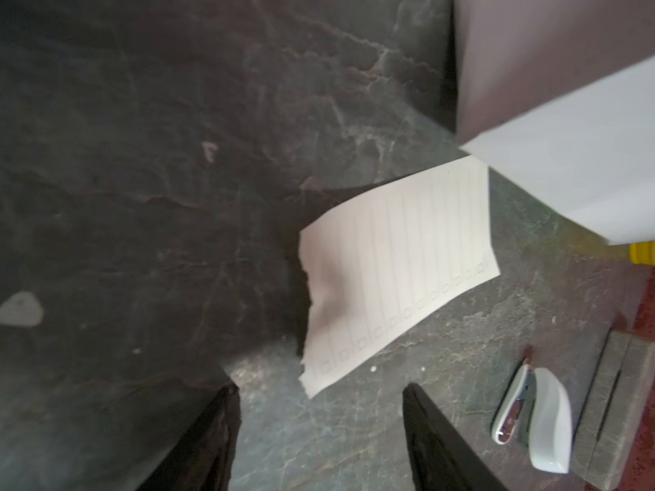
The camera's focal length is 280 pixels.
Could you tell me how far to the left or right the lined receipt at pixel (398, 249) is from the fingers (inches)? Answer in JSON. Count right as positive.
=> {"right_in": 1.4}
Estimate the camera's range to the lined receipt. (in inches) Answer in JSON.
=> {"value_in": 5.1}
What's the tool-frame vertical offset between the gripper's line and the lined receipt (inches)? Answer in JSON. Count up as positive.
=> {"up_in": 1.0}
